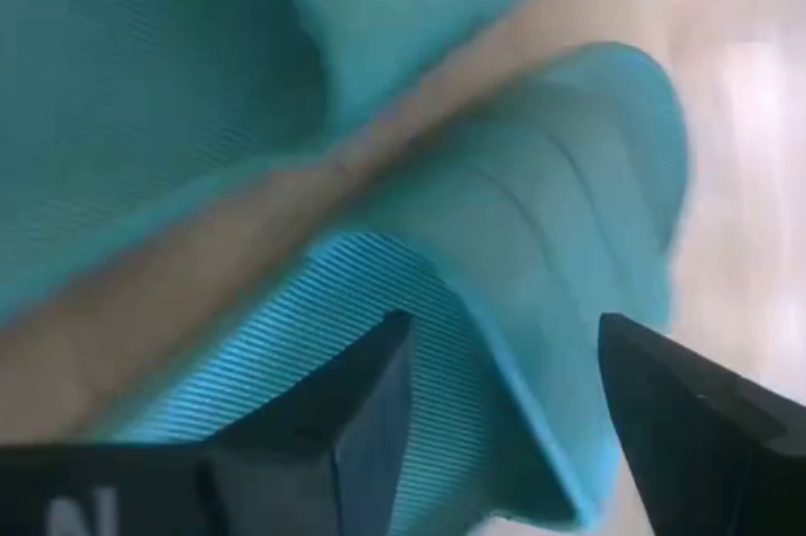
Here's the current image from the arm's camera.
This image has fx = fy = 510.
Projected onto the approach axis, the distance from the fingertips to the teal-green slide at <507, 242> comes to 0.04 metres.
